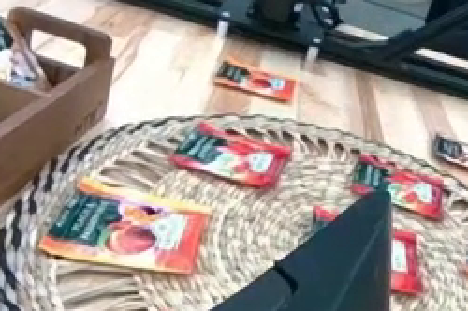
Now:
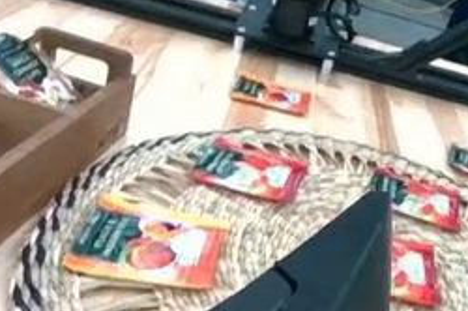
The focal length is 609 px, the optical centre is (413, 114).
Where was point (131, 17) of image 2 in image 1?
[113, 0]
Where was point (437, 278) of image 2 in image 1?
[418, 266]
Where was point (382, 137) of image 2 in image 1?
[367, 125]
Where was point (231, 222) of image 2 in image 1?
[212, 207]
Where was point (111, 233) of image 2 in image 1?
[89, 216]
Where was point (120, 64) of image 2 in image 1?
[99, 47]
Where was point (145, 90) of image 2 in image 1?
[125, 74]
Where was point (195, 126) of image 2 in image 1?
[177, 111]
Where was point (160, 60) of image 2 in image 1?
[141, 44]
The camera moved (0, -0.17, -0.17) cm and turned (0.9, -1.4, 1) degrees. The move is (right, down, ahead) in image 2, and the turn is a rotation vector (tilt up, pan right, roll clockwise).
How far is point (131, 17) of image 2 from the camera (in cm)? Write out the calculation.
In image 1: (113, 0)
Lens distortion: small
With the camera's turn undone = (113, 0) rotated by (-0.9, 1.4, -1) degrees = (130, 16)
Disparity in x = 130 - 131 = -1 px, too small to triangulate
Estimated depth ≈ 69.8 cm
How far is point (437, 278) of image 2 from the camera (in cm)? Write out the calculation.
In image 1: (418, 266)
Lens distortion: small
With the camera's turn undone = (418, 266) rotated by (-0.9, 1.4, -1) degrees = (436, 276)
Disparity in y = 276 - 278 = -2 px, too small to triangulate
Estimated depth ≈ 40.6 cm
